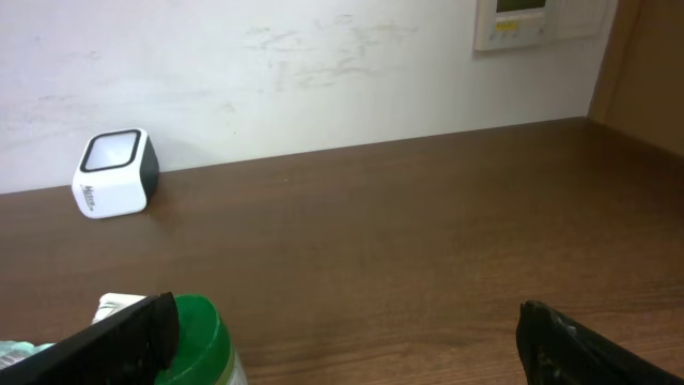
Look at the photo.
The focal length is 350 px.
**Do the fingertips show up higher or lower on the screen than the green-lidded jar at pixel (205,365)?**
In the photo, the fingertips appear higher than the green-lidded jar at pixel (205,365).

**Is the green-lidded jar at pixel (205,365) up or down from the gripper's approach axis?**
Move the gripper down.

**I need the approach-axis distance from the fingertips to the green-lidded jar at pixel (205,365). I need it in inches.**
Approximately 2.4 inches.

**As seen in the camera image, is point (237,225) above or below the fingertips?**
Point (237,225) appears above the fingertips in the camera image.

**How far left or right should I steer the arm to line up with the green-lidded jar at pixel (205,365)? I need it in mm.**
I'd say 73 millimetres to the left.

